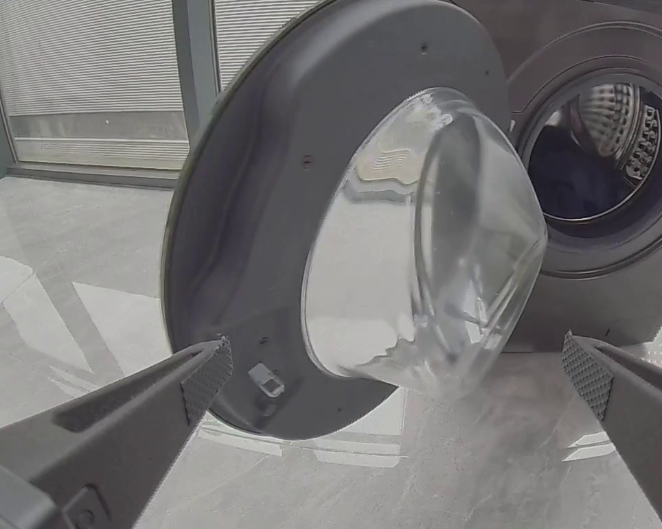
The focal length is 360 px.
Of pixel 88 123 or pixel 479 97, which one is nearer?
pixel 479 97

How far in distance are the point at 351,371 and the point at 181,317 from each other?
0.154 metres

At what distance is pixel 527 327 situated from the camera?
0.695 meters

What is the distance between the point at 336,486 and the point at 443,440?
20.6 centimetres

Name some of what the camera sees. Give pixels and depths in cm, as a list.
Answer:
- door [310,189]: 20.7 cm

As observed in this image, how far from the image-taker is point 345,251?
235mm

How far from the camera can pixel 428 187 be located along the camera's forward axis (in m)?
0.233

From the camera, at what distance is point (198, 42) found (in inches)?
41.45

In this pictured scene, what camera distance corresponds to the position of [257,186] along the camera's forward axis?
0.191 meters

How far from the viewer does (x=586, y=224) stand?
1.892ft

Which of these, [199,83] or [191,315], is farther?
[199,83]

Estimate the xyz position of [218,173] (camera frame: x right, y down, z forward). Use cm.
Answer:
(-6.2, -4.6, 18.6)

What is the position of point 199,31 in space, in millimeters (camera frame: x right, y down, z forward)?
(-489, -769, 1037)

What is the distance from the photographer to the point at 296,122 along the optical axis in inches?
6.99

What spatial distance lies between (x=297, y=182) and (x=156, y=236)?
1176 millimetres

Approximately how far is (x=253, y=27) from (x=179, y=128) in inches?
21.21

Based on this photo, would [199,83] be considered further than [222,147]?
Yes

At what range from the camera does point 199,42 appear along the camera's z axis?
41.72 inches
